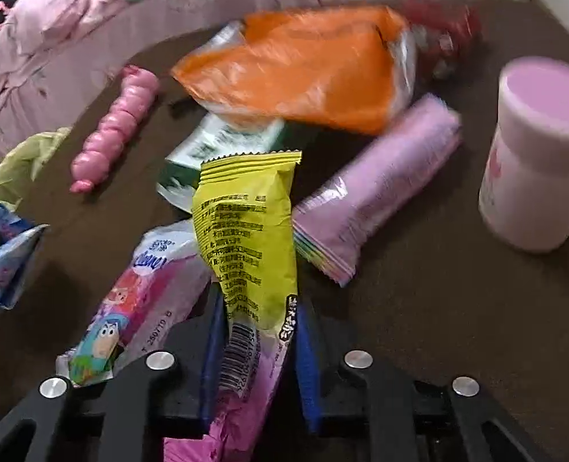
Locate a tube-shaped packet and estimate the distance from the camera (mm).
(376, 180), 150 mm
